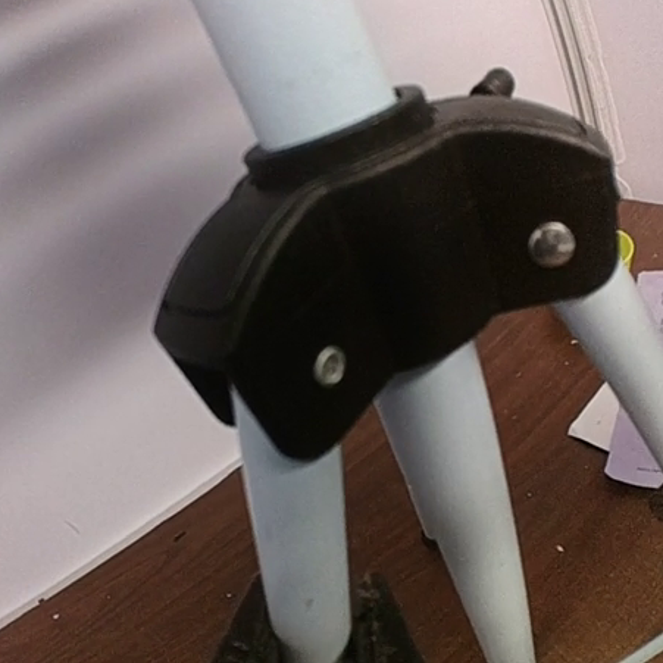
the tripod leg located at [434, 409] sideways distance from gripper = right 1.7 cm
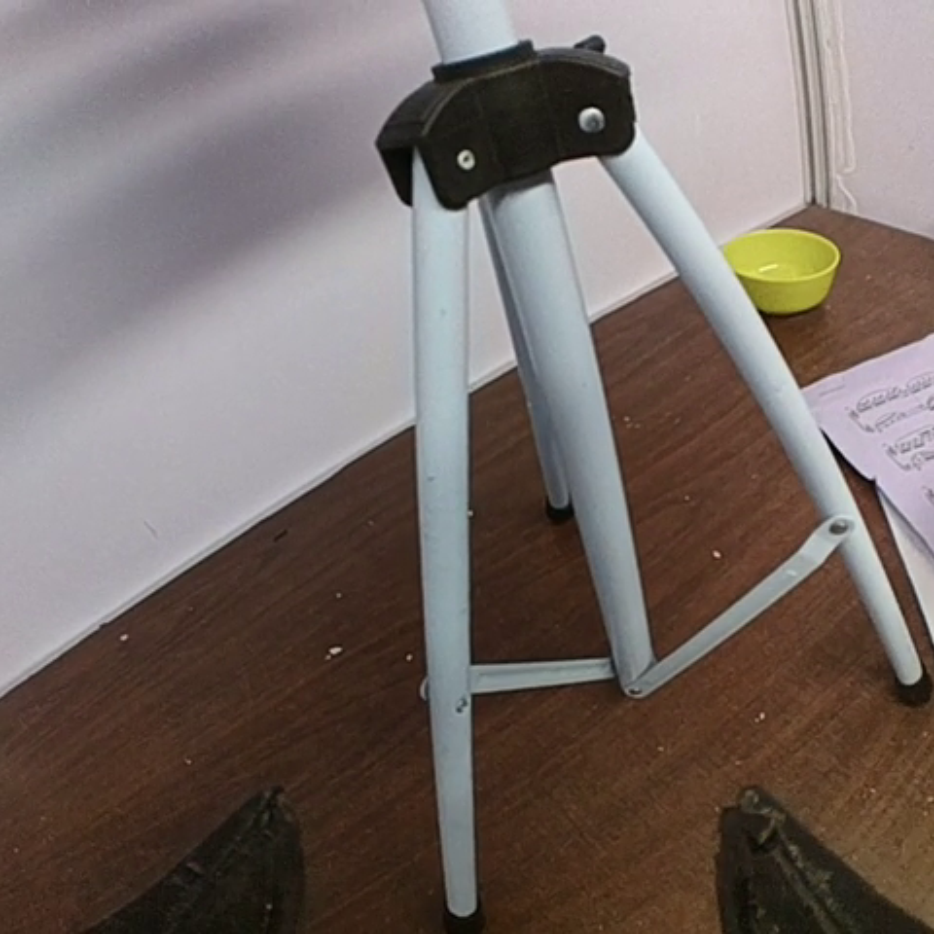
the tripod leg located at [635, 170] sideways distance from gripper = right 3.1 cm
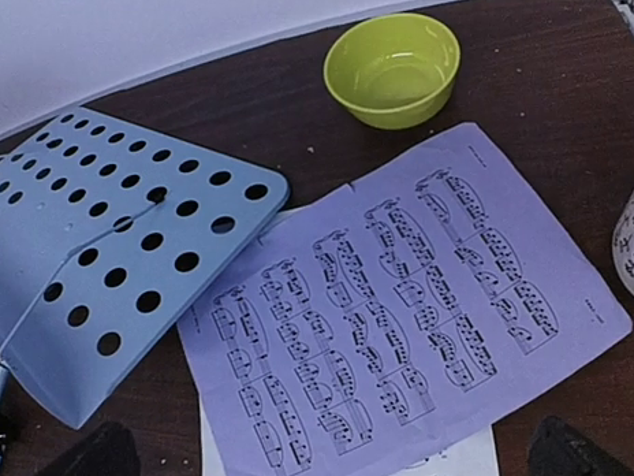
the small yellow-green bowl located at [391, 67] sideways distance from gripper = right 5.8 cm
